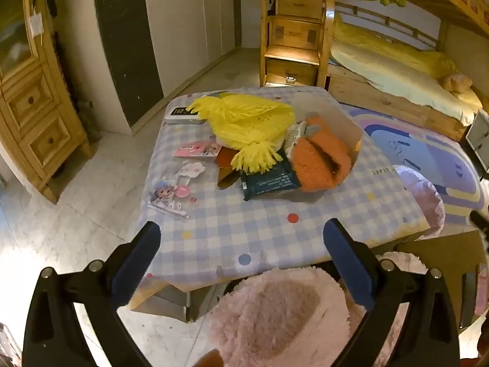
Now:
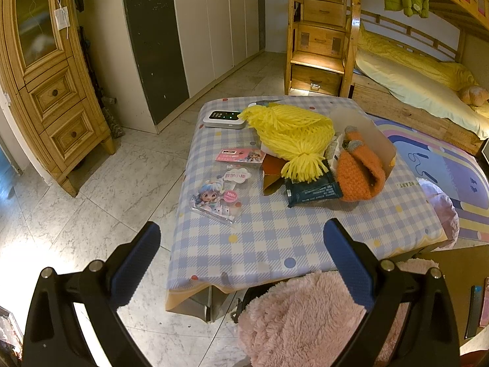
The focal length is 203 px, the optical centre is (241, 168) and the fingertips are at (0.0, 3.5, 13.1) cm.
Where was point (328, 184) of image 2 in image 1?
[285, 174]
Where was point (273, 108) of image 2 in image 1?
[224, 98]
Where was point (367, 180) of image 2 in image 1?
[328, 167]
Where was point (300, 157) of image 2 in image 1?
[249, 146]
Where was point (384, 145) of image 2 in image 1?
[349, 129]
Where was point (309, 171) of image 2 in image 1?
[259, 160]
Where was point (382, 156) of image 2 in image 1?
[348, 141]
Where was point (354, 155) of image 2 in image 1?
[312, 141]
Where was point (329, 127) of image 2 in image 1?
[290, 114]
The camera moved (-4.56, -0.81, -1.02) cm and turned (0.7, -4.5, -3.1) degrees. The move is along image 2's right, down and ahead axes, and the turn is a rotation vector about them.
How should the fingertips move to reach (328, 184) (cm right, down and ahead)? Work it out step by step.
In image 1: (285, 174)
Lens distortion: too large to triangulate
Depth by eye ≈ 25.8 cm
Right of the camera ≈ 11.9 cm
Down from the camera ≈ 2.1 cm
From the fingertips = (right, down, depth) - fingertips = (11.9, 2.1, 25.8) - (0.0, 3.5, 13.1) = (11.9, -1.4, 12.7) cm
If I closed now, would that point be between the fingertips? no
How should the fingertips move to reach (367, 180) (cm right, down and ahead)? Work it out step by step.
In image 1: (328, 167)
Lens distortion: too large to triangulate
Depth by eye ≈ 23.9 cm
Right of the camera ≈ 17.3 cm
Down from the camera ≈ 1.6 cm
From the fingertips = (right, down, depth) - fingertips = (17.3, 1.6, 23.9) - (0.0, 3.5, 13.1) = (17.3, -1.9, 10.8) cm
If I closed now, would that point be between the fingertips? no
